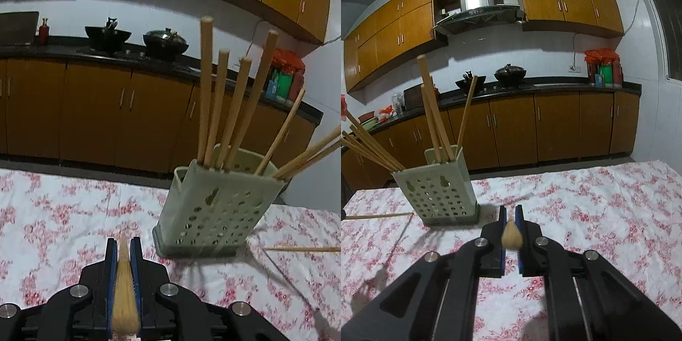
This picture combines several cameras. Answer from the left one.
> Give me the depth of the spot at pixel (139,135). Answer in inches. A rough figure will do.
58 inches.
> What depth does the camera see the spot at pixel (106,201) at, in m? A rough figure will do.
0.35 meters.
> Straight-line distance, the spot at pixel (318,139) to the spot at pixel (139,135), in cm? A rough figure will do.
149 centimeters.
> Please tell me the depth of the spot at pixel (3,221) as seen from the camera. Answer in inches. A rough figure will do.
10 inches.
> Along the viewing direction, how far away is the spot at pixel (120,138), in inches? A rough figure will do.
57 inches.
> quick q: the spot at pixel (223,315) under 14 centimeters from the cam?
Yep.
